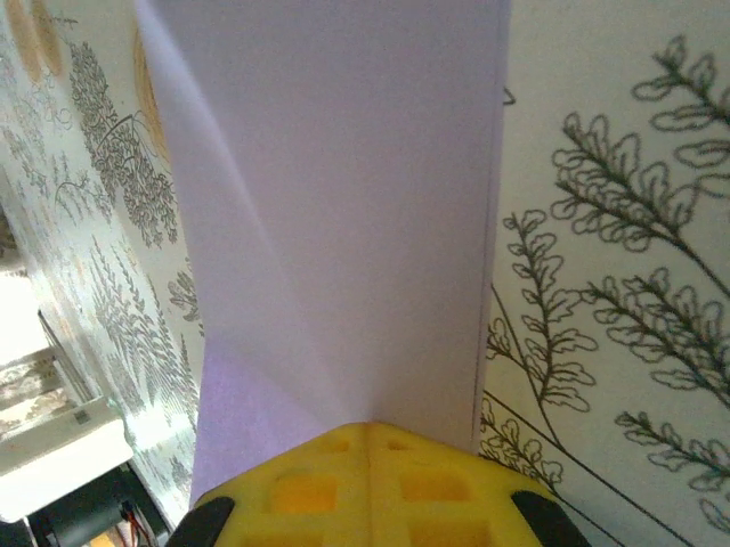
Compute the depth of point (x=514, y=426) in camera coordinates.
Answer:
6.6 cm
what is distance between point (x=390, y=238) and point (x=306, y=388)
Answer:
5.3 cm
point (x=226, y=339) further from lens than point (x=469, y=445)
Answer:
yep
